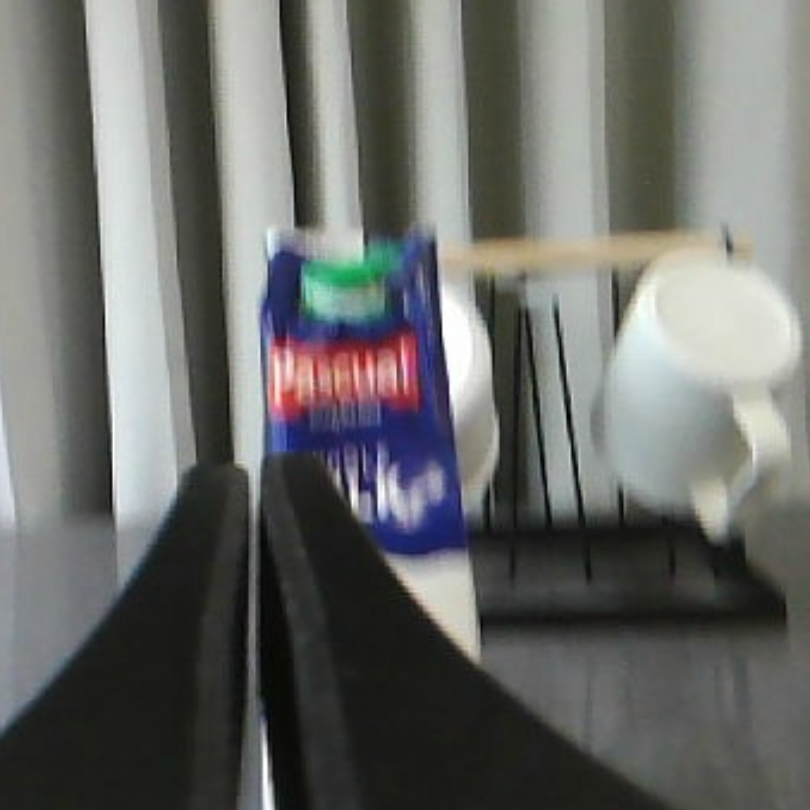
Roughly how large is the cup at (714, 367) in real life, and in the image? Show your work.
Physical size ≈ 12.9 cm
Opposite edges: (660, 511), (754, 265)
Size in the image = √((754 − 660)² + (511 − 265)²) = 263 px
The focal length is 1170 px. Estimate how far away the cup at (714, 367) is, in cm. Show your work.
Distance from the camera = focal length × physical size ÷ size in the image = 1170 × 12.9 ÷ 263 = 57.4 cm
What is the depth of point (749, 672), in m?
0.511
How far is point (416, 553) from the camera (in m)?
0.365
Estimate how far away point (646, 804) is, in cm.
6.2
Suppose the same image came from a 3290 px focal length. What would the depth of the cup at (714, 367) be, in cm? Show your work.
Distance from the camera = focal length × physical size ÷ size in the image = 3290 × 12.9 ÷ 263 = 161.4 cm
